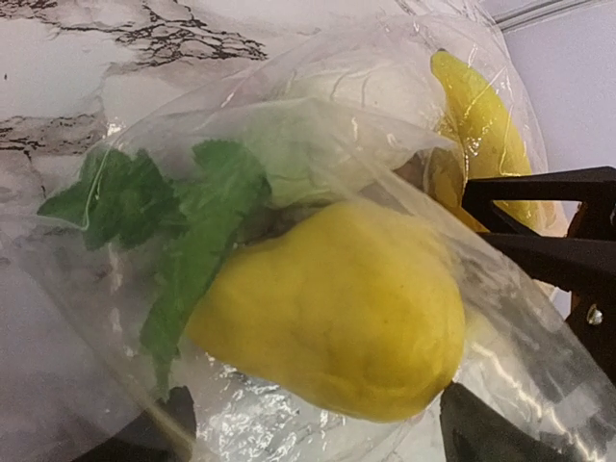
[INFO] distance from camera to pixel [362, 434] (m): 0.149
[INFO] pixel [351, 366] depth value (m): 0.075
[INFO] distance from pixel [495, 243] to pixel [466, 205] (m): 0.055
